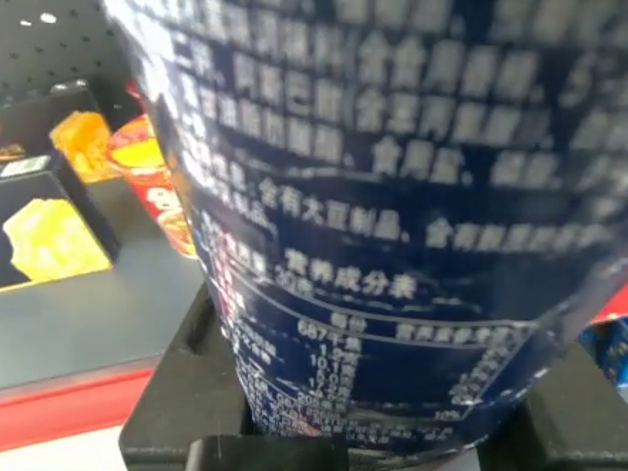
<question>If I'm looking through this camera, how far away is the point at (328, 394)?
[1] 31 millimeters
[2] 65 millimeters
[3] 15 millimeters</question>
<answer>[2]</answer>
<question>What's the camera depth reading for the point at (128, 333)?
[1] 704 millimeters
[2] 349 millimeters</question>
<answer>[2]</answer>
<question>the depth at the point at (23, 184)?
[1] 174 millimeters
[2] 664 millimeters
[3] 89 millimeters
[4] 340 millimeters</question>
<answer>[4]</answer>
